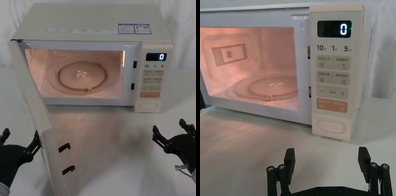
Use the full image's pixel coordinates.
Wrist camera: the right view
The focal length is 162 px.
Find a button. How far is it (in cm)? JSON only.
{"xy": [331, 126], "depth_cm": 31.5}
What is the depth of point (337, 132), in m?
0.32
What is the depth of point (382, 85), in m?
0.59
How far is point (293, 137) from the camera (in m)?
0.35
